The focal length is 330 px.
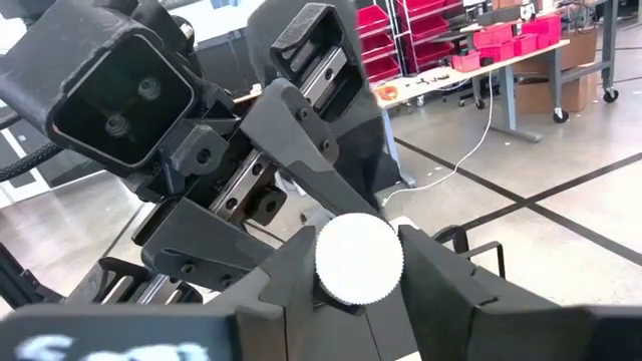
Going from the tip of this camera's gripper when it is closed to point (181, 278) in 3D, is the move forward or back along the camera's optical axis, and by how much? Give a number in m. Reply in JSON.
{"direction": "forward", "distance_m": 0.021}

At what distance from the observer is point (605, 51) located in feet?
9.842

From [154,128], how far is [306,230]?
0.242 ft

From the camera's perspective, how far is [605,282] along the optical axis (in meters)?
1.470

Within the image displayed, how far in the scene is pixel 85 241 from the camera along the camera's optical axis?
145.53 inches

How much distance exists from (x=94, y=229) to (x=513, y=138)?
15.692 feet

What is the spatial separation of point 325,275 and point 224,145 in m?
0.075

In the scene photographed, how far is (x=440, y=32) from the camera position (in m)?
4.485

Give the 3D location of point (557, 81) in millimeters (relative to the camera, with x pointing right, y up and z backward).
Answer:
(2138, 915, -2918)

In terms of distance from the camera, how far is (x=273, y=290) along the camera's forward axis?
63mm

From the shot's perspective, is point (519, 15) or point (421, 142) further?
point (421, 142)

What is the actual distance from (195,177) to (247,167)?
2.3cm

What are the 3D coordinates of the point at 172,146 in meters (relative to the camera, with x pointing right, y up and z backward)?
(-0.060, 0.014, -0.129)

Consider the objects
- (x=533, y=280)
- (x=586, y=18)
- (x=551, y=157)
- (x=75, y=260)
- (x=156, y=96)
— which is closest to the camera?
(x=156, y=96)

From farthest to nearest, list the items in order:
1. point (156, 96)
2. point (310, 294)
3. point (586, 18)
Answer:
1. point (586, 18)
2. point (156, 96)
3. point (310, 294)

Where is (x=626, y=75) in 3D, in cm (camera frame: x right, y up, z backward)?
(330.9, 115.9, -349.4)

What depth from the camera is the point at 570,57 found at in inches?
115.12

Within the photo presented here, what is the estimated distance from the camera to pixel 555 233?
72.04 inches

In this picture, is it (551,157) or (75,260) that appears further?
(75,260)

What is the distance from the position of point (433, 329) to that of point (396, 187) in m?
2.872

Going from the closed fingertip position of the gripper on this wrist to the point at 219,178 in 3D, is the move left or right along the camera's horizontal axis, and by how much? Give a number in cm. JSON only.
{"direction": "left", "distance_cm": 5.6}

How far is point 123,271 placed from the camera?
13.3 cm

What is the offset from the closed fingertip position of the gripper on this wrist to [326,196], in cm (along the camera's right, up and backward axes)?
(-0.9, 1.3, -0.8)

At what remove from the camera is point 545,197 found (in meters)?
2.135

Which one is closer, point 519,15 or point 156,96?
point 156,96

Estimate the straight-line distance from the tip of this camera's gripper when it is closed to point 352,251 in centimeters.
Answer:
1.5

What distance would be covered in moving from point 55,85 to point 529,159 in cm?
308.3
